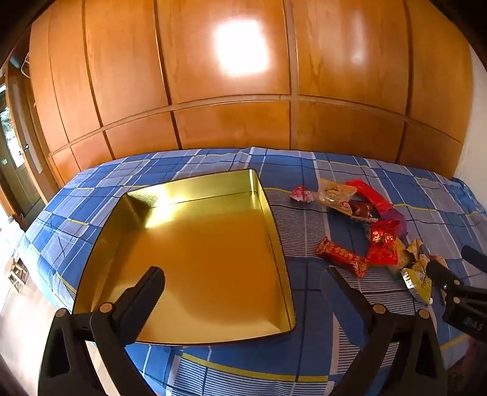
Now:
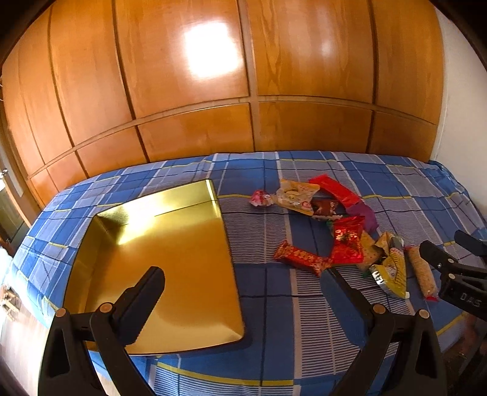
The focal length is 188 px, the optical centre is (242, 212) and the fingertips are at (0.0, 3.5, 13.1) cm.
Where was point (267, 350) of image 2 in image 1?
[305, 345]
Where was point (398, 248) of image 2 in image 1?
[426, 255]
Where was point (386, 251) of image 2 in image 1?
[416, 257]
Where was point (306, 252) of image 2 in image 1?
[346, 250]
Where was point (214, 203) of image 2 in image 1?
[253, 194]
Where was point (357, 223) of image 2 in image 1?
[393, 227]
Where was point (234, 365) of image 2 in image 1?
[271, 360]
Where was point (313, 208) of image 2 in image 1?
[351, 208]
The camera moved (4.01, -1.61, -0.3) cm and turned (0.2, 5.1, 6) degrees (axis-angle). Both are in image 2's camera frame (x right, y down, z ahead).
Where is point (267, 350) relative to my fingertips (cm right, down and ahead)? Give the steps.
Match in image 1: (305, 345)
Lens distortion: too large to triangulate
Estimated depth ~ 16.1 cm
Right of the camera ~ 2.7 cm
Down from the camera ~ 14.9 cm
From the fingertips = (right, down, depth) - fingertips = (2.7, 14.9, 16.1) - (0.0, 3.5, 13.1) = (2.7, 11.4, 3.0) cm
If I closed now, would that point be between the fingertips? no
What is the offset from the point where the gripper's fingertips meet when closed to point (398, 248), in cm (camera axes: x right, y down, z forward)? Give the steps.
Match in image 1: (426, 255)
Lens distortion: too large to triangulate
Estimated depth ~ 20.3 cm
Right of the camera ~ 23.4 cm
Down from the camera ~ 5.5 cm
From the fingertips = (right, down, depth) - fingertips = (23.4, 5.5, 20.3) - (0.0, 3.5, 13.1) = (23.4, 2.0, 7.2) cm
If I closed now, would that point be between the fingertips? no
